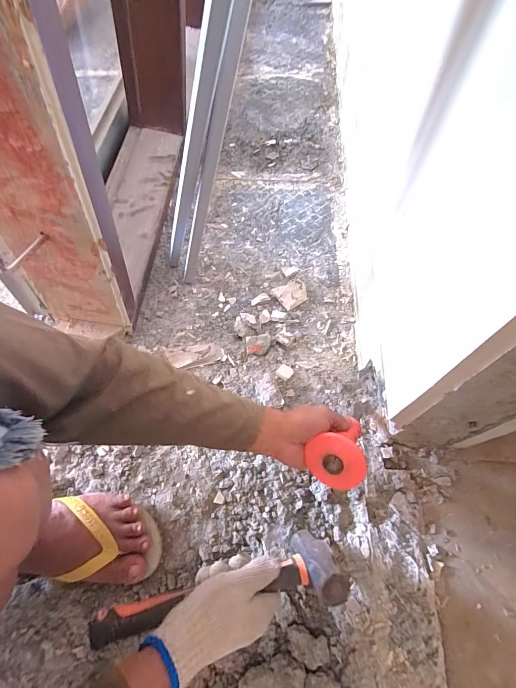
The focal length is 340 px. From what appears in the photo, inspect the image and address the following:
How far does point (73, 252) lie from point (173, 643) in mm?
436

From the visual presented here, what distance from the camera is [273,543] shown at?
1.574 feet

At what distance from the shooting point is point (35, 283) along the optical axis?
0.499 metres

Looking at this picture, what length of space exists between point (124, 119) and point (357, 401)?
2.906 ft

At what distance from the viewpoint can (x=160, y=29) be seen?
677 millimetres

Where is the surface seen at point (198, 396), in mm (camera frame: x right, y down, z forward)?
(-67, 59, 376)

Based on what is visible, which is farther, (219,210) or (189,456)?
(219,210)

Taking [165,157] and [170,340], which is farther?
[165,157]

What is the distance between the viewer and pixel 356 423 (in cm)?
49.2

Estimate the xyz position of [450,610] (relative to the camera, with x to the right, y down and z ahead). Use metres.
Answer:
(0.256, 0.354, 0.448)

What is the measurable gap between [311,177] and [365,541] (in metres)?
0.801

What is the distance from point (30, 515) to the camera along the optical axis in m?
0.188

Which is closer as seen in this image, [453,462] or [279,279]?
[453,462]

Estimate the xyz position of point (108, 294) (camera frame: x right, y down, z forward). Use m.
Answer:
(-0.227, -0.075, 0.513)

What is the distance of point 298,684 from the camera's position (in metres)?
0.415

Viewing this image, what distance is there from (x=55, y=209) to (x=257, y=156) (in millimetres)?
693

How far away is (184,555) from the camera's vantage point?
479mm

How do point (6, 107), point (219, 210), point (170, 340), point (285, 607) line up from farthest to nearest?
1. point (219, 210)
2. point (170, 340)
3. point (285, 607)
4. point (6, 107)

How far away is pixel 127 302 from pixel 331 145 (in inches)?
28.33

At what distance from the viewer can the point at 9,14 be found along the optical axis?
0.701 feet

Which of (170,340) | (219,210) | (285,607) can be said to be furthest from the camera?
(219,210)

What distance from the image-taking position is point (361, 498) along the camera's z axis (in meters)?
0.503

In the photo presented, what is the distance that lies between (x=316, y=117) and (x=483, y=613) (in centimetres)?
116.9
